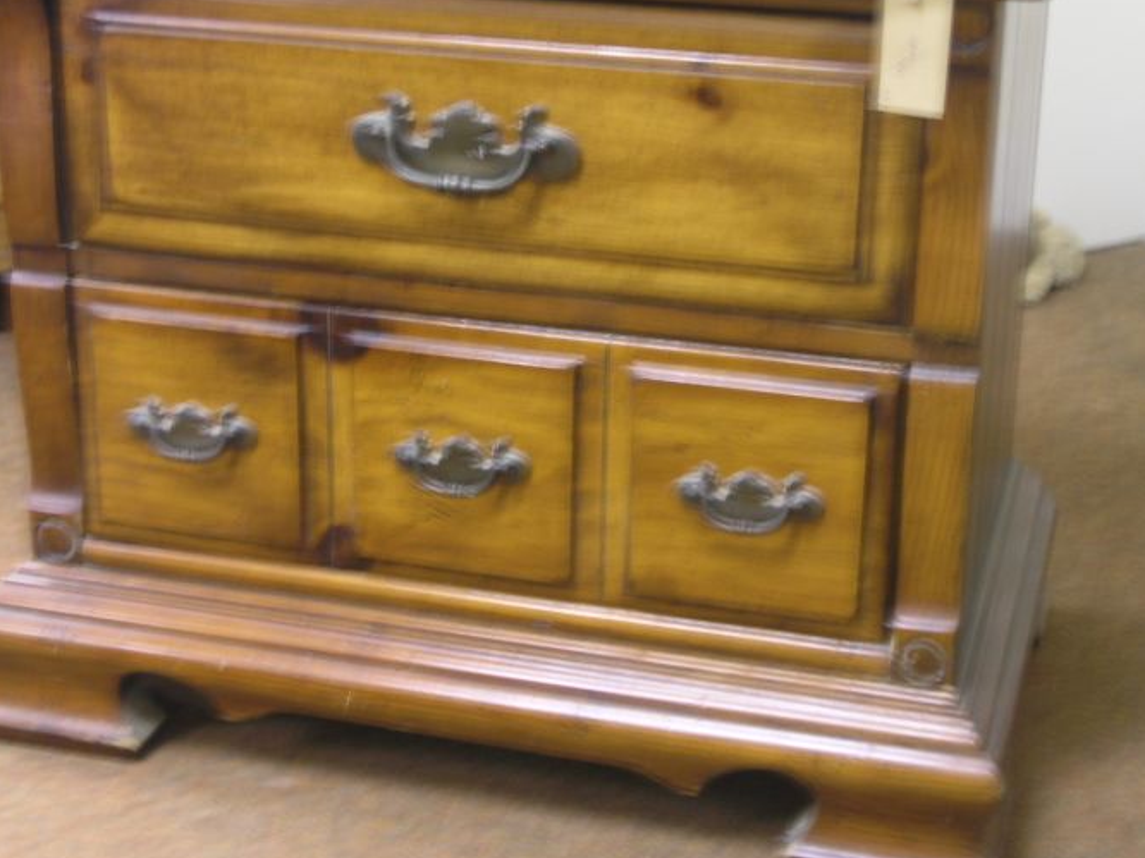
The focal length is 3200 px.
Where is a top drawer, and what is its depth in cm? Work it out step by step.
Position in the image: (470, 184)
Endpoints: (64, 95), (917, 191)
Apparent size = sqrt((917 - 64)**2 + (191 - 95)**2) = 858 px
Actual size ~ 45.5 cm
Distance = focal length * actual size / apparent size = 3200 * 45.5 / 858 = 169.7 cm
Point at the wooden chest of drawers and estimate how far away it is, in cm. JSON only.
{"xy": [525, 267], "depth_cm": 171.5}
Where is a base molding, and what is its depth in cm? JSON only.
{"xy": [530, 698], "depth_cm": 175.3}
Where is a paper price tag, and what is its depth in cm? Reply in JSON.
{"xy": [913, 49], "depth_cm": 159.5}
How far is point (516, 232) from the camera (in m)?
1.71
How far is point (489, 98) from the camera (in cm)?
169.3
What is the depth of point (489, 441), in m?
1.75
